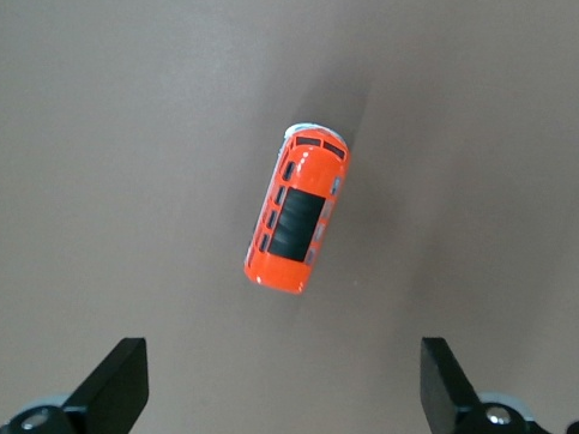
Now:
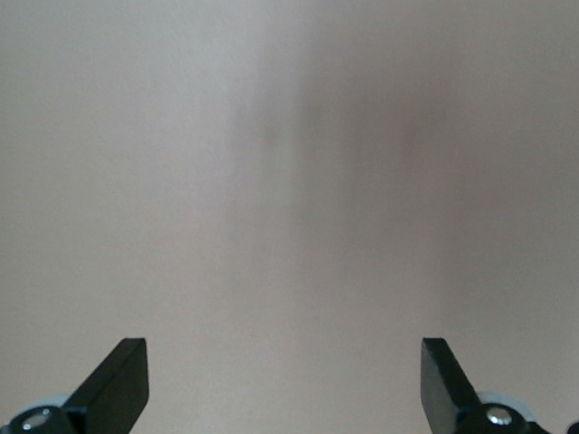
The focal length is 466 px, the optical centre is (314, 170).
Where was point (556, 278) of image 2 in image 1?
[418, 410]
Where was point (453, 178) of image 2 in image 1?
[346, 310]
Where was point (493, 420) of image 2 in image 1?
on the gripper
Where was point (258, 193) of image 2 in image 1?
[172, 291]
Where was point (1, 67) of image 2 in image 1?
out of view
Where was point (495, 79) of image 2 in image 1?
[397, 237]
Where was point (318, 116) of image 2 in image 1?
[238, 237]
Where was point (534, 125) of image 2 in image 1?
[422, 280]
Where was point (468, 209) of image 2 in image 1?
[353, 339]
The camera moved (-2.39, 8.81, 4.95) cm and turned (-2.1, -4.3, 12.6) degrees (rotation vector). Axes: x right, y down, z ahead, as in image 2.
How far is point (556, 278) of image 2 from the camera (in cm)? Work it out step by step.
In image 1: (418, 410)
Lens distortion: small
Without the rotation = (418, 410) rotated by (2.1, 4.3, -12.6) degrees = (502, 362)
Shift in y = 362 - 278 = 84 px
Pixels from centre = 362 - 170 = 192 px
Depth = (focal length * move down - pixels from centre * move ahead) / shift = (466 * 8.81 - 192 * 4.95) / 84 = (4105.46 - 950.4) / 84 = 3155.06 / 84 = 37.6 cm
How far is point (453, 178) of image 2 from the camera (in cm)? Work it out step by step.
In image 1: (346, 310)
Lens distortion: small
Without the rotation = (346, 310) rotated by (2.1, 4.3, -12.6) degrees = (409, 279)
Shift in y = 279 - 178 = 101 px
Pixels from centre = 279 - 170 = 109 px
Depth = (focal length * move down - pixels from centre * move ahead) / shift = (466 * 8.81 - 109 * 4.95) / 101 = (4105.46 - 539.55) / 101 = 3565.91 / 101 = 35.3 cm
